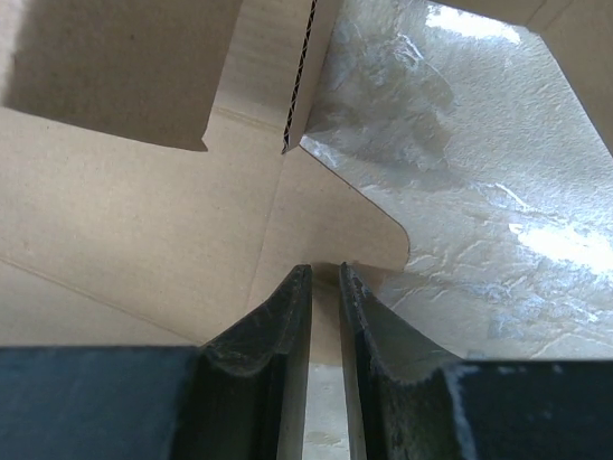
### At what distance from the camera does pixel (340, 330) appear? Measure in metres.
Around 0.145 metres.

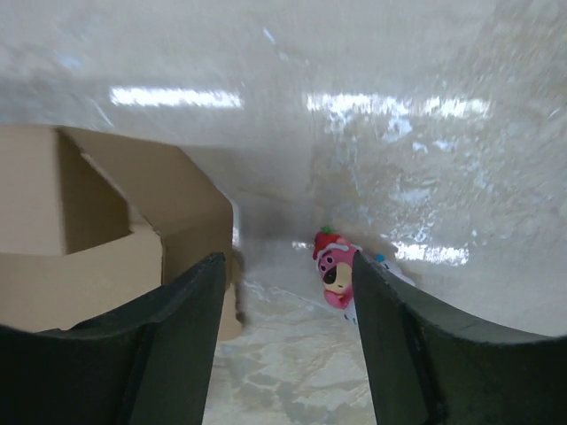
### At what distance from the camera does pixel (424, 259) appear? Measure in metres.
Around 0.207 metres.

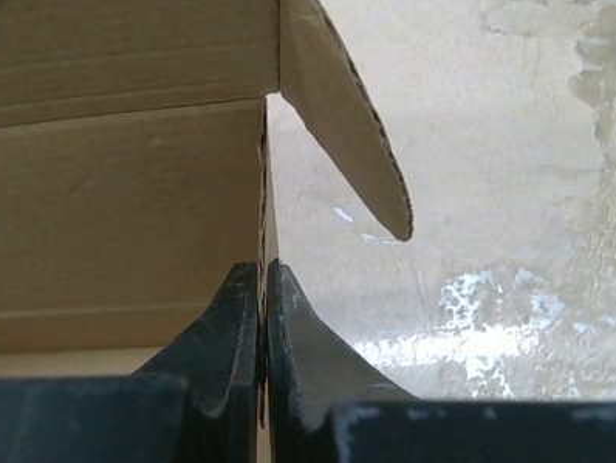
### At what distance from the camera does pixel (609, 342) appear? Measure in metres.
Around 0.245 metres.

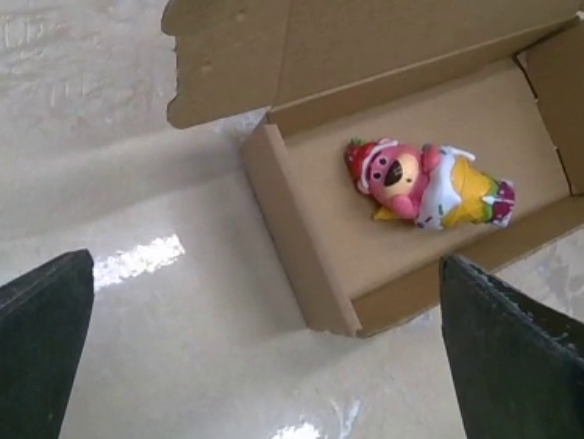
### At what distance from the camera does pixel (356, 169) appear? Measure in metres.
Around 0.292 metres.

